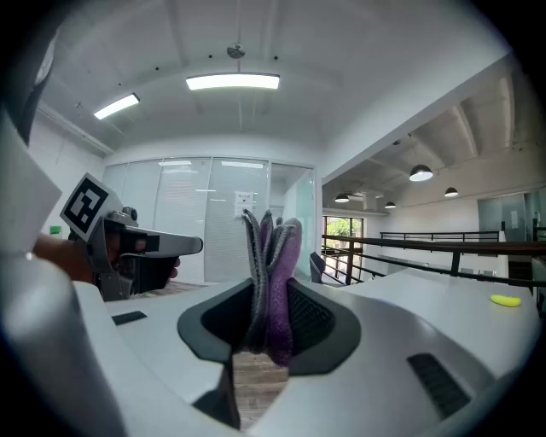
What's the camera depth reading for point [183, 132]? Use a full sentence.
Point [183, 132] appears at a camera distance of 2.24 metres.
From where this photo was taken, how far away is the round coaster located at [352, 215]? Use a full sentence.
There isn't a round coaster in this view.
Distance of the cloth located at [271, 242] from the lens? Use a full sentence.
The distance between the lens and the cloth located at [271, 242] is 0.11 metres.
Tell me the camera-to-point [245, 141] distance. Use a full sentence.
The z-distance from the camera to point [245, 141] is 2.42 metres.
